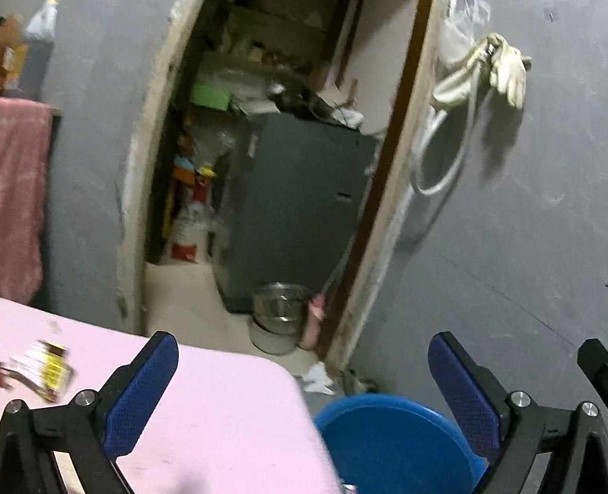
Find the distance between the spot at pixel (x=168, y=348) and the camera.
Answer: 97 mm.
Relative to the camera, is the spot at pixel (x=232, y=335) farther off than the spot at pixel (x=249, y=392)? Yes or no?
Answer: Yes.
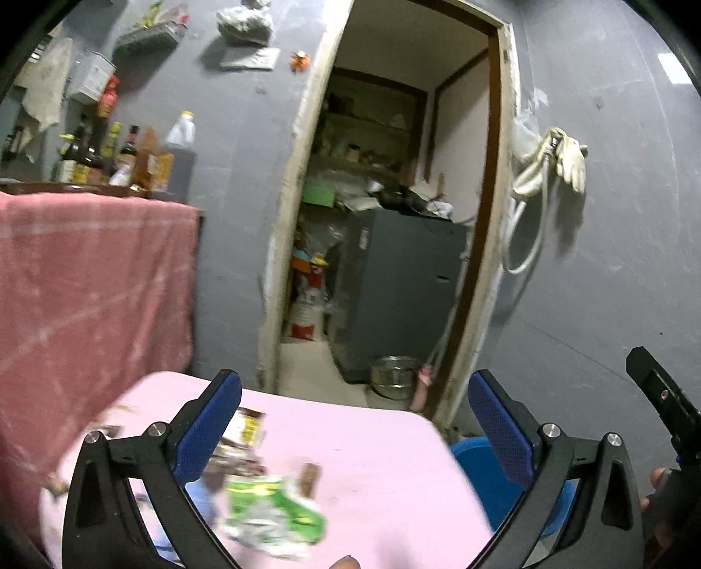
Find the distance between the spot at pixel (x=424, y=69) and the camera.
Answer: 1440 mm.
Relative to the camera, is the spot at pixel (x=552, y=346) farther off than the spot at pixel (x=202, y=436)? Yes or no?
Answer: Yes.
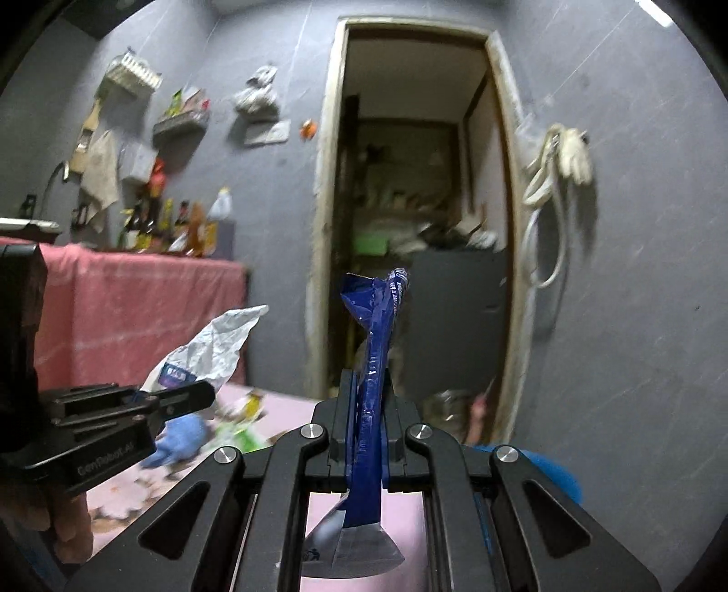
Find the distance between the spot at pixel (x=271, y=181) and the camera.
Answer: 874 mm.
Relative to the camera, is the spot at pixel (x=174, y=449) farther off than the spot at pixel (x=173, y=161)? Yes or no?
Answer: No.
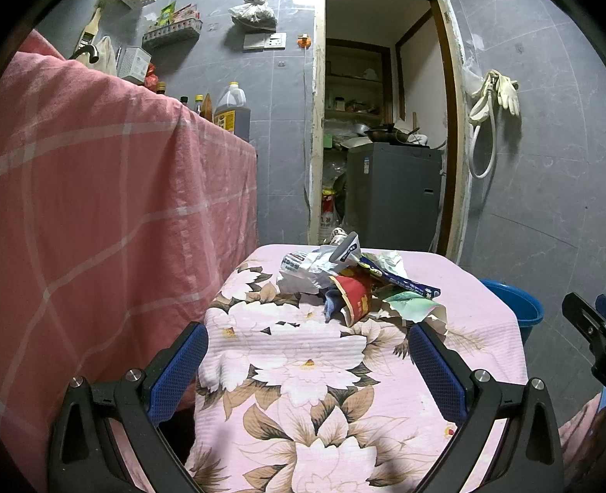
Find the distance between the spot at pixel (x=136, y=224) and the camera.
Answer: 203 mm.
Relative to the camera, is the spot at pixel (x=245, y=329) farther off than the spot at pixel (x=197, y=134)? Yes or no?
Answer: No.
